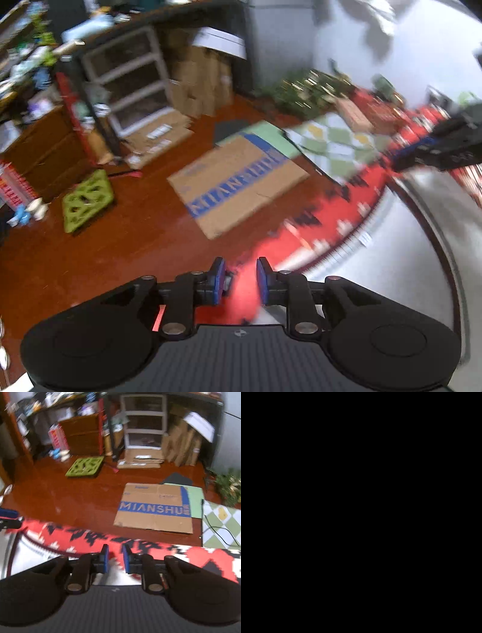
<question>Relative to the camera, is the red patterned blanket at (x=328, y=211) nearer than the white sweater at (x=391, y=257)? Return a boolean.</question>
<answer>False</answer>
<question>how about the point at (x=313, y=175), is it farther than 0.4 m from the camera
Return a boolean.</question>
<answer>True</answer>
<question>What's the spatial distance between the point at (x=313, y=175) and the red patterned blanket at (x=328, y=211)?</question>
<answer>0.733 m.</answer>
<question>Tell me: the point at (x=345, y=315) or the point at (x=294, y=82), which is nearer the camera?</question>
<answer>The point at (x=345, y=315).</answer>
